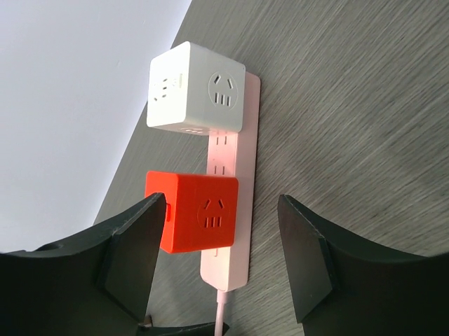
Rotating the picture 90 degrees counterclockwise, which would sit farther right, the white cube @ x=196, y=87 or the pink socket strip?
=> The pink socket strip.
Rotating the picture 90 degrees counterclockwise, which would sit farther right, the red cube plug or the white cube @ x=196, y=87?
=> The red cube plug.
